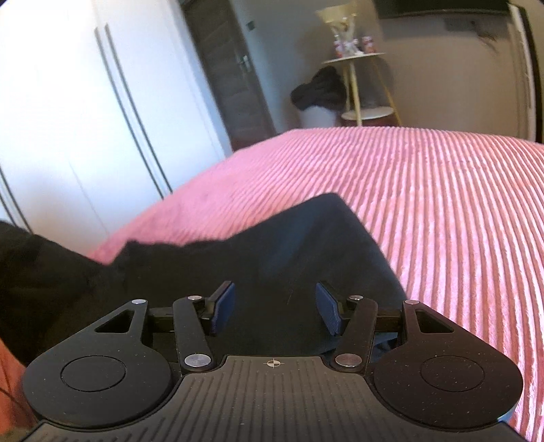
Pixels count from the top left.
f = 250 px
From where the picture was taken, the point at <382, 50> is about 145.6 cm away.
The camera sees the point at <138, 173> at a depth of 130.5 cm.
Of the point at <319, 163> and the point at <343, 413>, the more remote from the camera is the point at <319, 163>.
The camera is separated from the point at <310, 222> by 29.4 cm.
